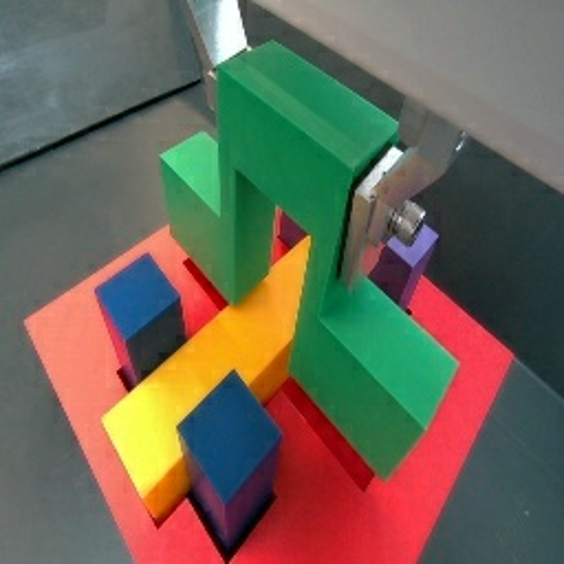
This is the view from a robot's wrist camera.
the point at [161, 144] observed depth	41 cm
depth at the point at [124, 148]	40 cm
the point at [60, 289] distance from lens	29 cm
